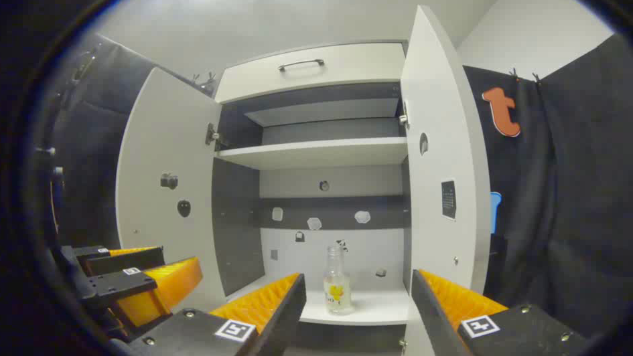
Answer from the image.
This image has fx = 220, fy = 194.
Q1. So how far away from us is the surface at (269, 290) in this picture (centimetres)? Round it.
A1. 12 cm

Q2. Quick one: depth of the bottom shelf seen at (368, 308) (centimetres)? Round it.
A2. 44 cm

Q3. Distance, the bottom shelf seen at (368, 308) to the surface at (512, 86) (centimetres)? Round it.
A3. 117 cm

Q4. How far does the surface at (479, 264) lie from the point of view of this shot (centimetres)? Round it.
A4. 12 cm

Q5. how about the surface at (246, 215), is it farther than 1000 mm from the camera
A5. nope

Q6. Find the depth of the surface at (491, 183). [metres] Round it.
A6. 0.59 m

